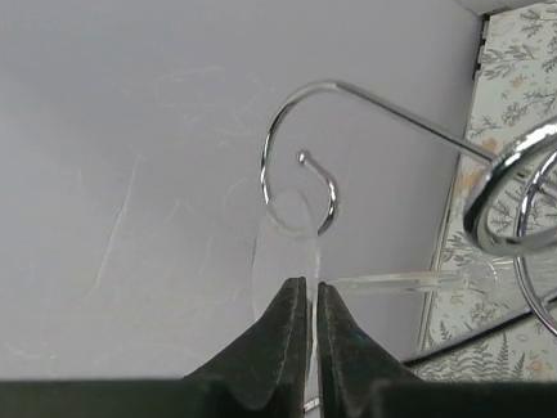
When the spot at [4, 126] and the spot at [320, 17] are compared by camera distance, the farther is the spot at [320, 17].
A straight line from the spot at [109, 193] to the spot at [207, 275] would be 4.2 inches long.
The distance between the camera and the spot at [70, 282] comes out to 15.0 inches.
From the lens, the spot at [136, 221] is about 15.9 inches away.
Of the spot at [207, 275] and the spot at [95, 49], the one nearer the lens is the spot at [95, 49].
The distance between the lens and the spot at [109, 193] is 15.4 inches.
The spot at [95, 49] lies at a distance from the spot at [4, 126] of about 3.3 inches.
